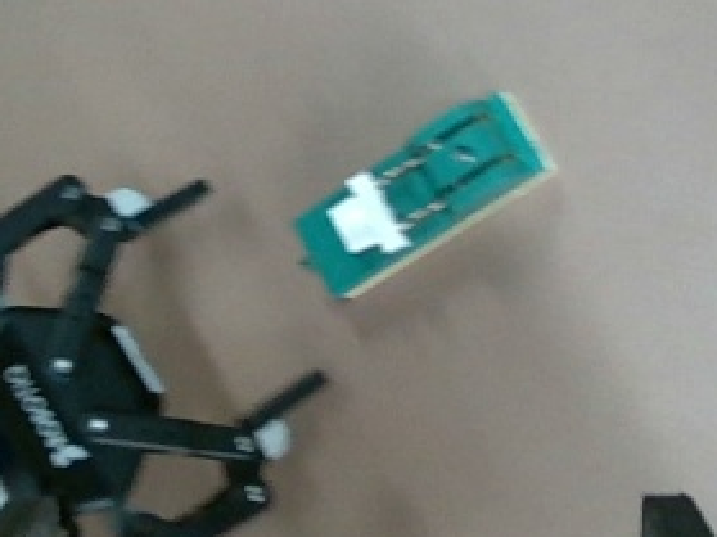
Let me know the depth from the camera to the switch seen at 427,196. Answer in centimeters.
45.9 centimeters.
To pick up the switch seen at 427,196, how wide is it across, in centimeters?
4.6 centimeters.
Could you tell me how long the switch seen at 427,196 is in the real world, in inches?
4.9 inches.
